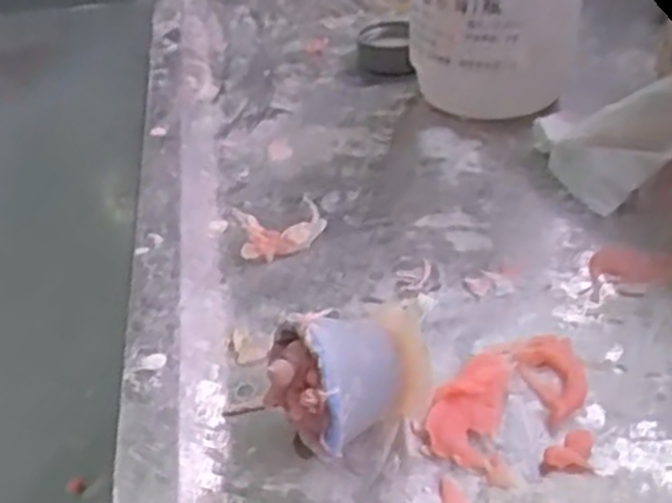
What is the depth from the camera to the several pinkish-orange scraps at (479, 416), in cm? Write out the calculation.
Edge pixels: (421, 436), (591, 436)
Real size across the line of sight ≈ 5.6 cm
Size in pixels = 591 − 421 = 170 px
Focal length ≈ 790 px
Distance = focal length × real size ÷ size in pixels = 790 × 5.6 ÷ 170 = 26.0 cm
